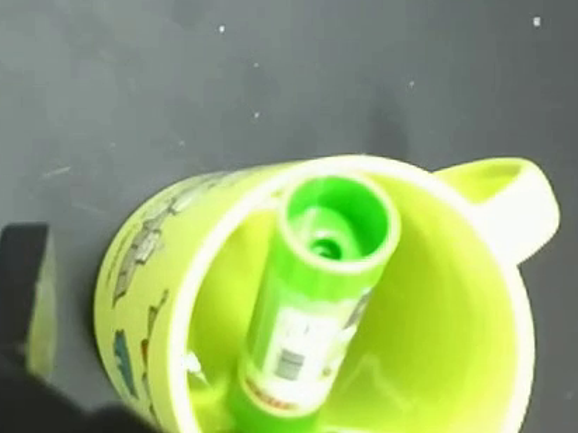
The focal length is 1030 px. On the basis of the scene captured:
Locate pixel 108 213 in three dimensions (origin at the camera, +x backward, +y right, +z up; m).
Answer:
(-0.309, -0.055, 0.001)

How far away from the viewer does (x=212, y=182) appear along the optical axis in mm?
271

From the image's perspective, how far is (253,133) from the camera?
0.326m

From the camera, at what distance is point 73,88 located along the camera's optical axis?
1.000 feet

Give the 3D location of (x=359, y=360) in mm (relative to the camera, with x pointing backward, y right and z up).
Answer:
(-296, 19, -40)

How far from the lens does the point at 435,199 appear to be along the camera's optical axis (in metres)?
0.236

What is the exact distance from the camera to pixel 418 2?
346mm

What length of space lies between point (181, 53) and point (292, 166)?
10.3 cm

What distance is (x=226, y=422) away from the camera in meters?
0.302

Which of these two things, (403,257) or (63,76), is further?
(63,76)

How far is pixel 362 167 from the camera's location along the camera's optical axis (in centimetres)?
22.9

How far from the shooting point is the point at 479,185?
290 millimetres

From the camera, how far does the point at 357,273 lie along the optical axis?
215 millimetres

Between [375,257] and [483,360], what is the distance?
5.4 cm

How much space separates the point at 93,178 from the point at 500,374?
0.428 feet

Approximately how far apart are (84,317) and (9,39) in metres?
0.087

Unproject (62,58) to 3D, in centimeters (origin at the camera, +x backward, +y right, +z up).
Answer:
(-30.3, -6.8, 4.8)

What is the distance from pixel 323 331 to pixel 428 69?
0.140m

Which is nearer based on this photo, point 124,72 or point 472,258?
point 472,258

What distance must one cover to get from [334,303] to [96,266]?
10.7 centimetres

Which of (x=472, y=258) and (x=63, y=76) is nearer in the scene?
(x=472, y=258)
